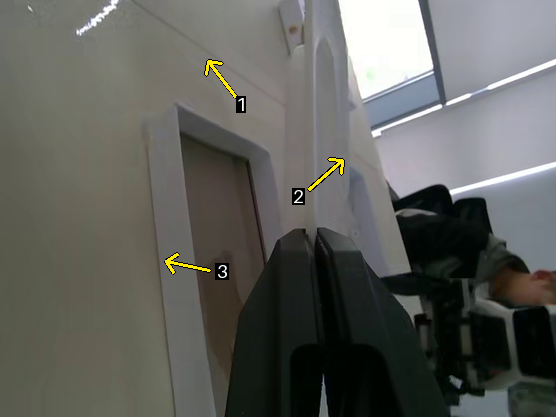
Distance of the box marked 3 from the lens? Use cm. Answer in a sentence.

The photo places the box marked 3 at a depth of 16.1 centimetres.

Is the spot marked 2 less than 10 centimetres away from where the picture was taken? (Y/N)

N

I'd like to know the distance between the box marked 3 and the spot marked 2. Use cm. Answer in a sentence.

The box marked 3 and the spot marked 2 are 9.5 centimetres apart.

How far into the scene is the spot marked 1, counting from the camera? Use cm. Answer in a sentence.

The camera is separated from the spot marked 1 by 24.7 centimetres.

